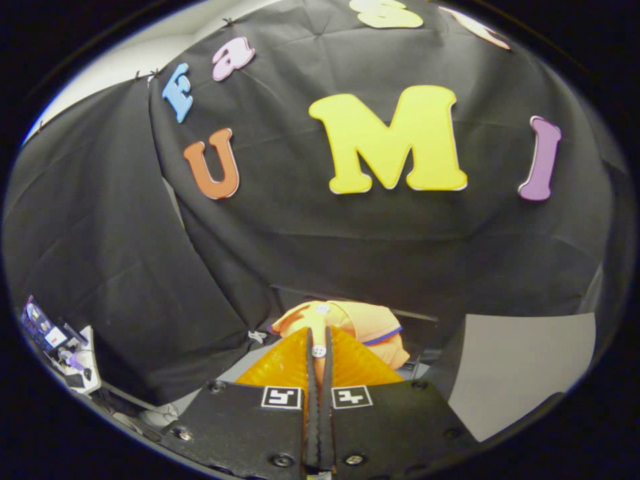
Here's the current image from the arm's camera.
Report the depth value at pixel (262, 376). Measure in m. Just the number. 0.08
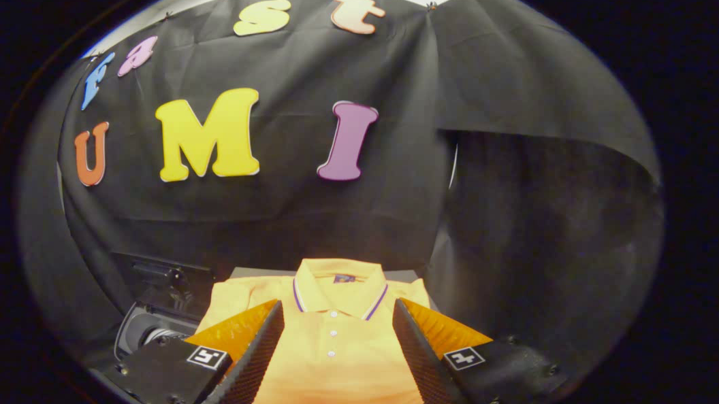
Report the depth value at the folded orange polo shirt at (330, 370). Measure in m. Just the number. 0.17
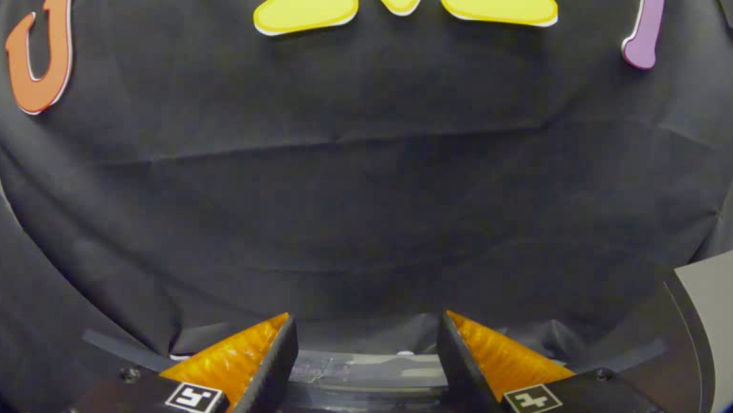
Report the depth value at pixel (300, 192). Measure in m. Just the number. 0.44
